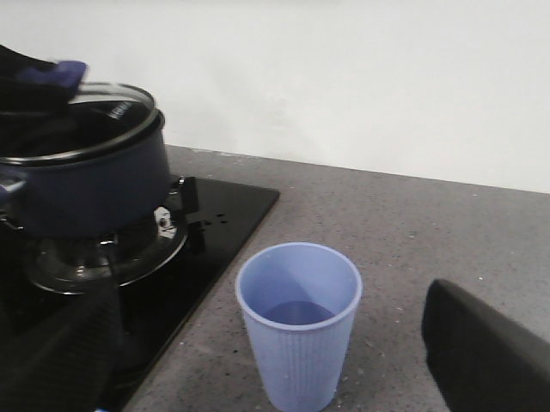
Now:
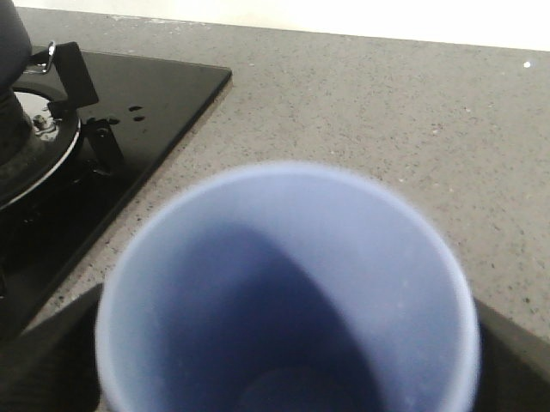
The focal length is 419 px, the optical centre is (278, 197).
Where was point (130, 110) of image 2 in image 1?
[217, 216]
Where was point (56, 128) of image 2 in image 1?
[173, 226]
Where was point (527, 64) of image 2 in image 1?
[474, 195]
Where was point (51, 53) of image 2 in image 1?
[180, 183]
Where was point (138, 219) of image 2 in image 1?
[229, 282]
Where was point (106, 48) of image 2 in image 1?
[192, 173]
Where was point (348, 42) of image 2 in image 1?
[356, 174]
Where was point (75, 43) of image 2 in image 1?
[193, 177]
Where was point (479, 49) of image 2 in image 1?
[444, 183]
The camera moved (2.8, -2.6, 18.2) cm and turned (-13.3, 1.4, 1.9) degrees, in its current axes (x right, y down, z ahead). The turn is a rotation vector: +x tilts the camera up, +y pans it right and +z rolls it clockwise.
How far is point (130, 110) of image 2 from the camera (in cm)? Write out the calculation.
In image 1: (217, 216)
Lens distortion: small
Corrected for the turn = (217, 216) rotated by (13.3, -1.4, -1.9) degrees = (204, 120)
Disparity in x = 204 - 130 = 74 px
Pixels from centre = 204 - 278 = -74 px
Depth = (focal length * move right - pixels from centre * move ahead) / disparity = (419 * 2.8 - (-74) * 18.2) / 74 = (1173.2 - (-1346.8)) / 74 = 2520 / 74 = 34.1 cm
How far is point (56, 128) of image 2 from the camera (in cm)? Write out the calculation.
In image 1: (173, 226)
Lens distortion: small
Corrected for the turn = (173, 226) rotated by (13.3, -1.4, -1.9) degrees = (160, 132)
Disparity in x = 160 - 56 = 104 px
Pixels from centre = 160 - 278 = -118 px
Depth = (focal length * move right - pixels from centre * move ahead) / disparity = (419 * 2.8 - (-118) * 18.2) / 104 = (1173.2 - (-2147.6)) / 104 = 3320.8 / 104 = 31.9 cm
